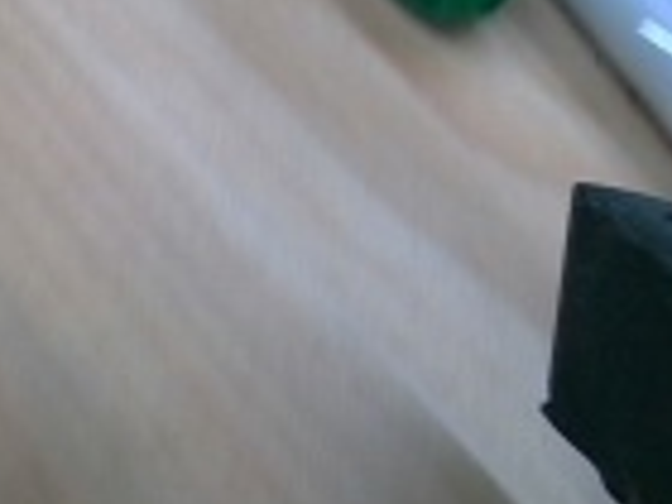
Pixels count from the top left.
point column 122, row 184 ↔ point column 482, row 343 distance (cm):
4.8
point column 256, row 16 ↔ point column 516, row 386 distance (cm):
6.3
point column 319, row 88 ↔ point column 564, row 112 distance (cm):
3.3
